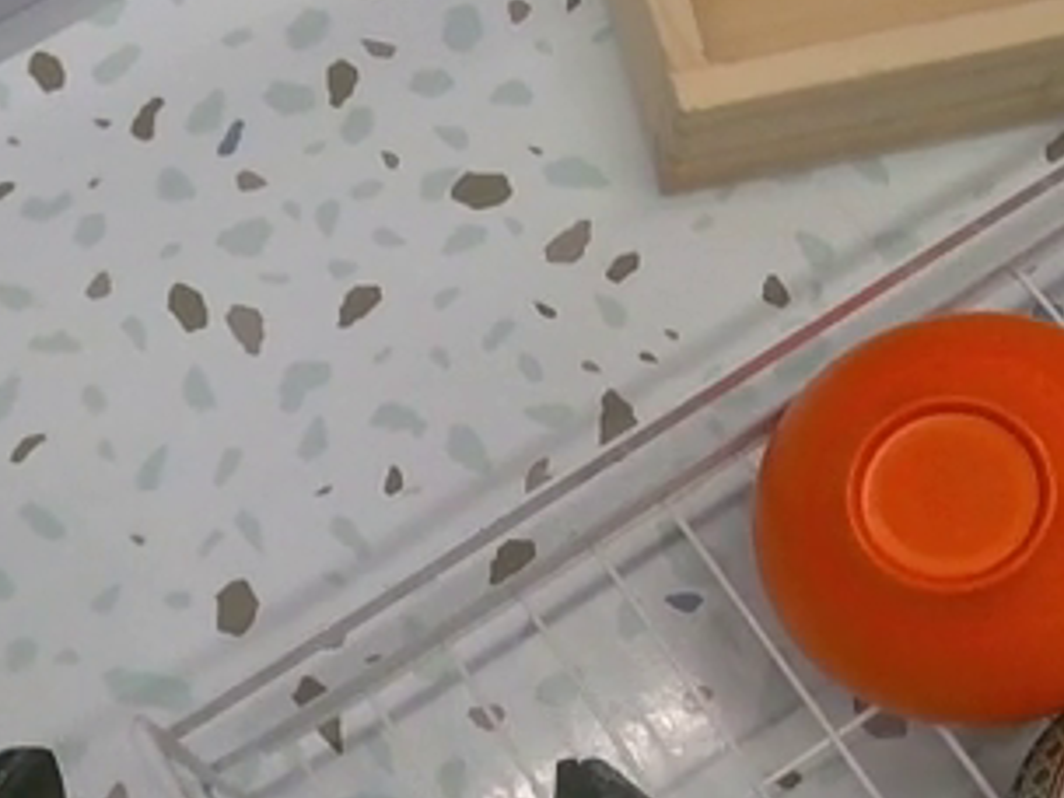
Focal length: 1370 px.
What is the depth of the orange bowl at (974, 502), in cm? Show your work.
Actual size ~ 10.4 cm
Edges: (976, 316), (976, 719)
Size in the image = 719 - 316 = 403 px
Depth = focal length * actual size / size in the image = 1370 * 10.4 / 403 = 35.4 cm
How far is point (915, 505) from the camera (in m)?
0.328
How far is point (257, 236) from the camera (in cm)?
49.1
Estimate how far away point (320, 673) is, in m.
0.441
